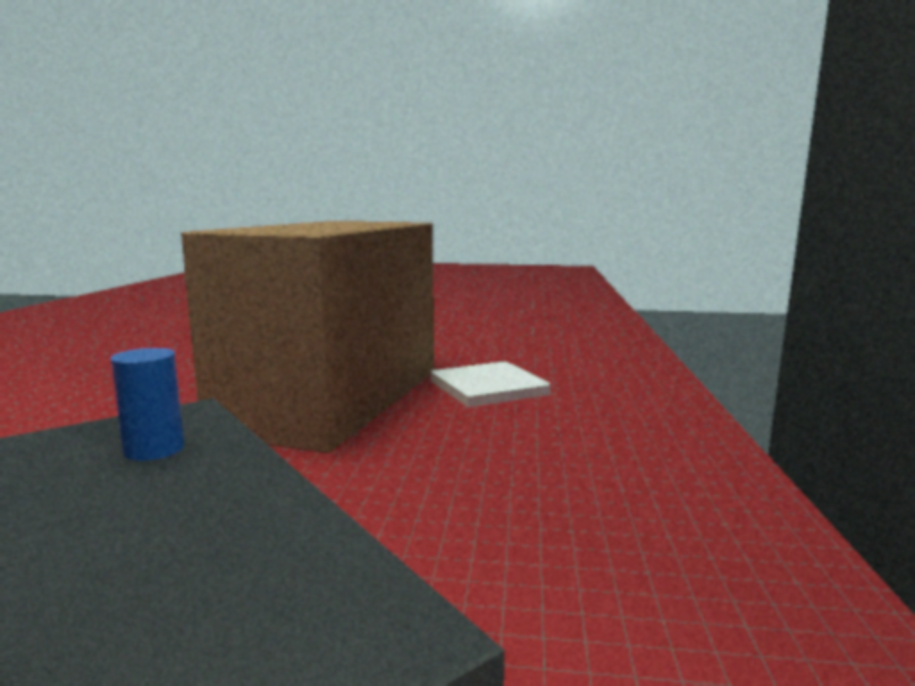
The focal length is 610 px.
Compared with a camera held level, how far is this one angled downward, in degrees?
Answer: 14
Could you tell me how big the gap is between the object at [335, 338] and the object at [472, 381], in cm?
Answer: 0.4
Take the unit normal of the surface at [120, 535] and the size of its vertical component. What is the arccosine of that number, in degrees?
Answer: 0
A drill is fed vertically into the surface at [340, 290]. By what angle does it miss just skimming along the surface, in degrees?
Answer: 0
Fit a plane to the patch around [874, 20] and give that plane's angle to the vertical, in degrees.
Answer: 0
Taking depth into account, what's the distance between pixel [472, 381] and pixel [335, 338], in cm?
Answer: 10.7
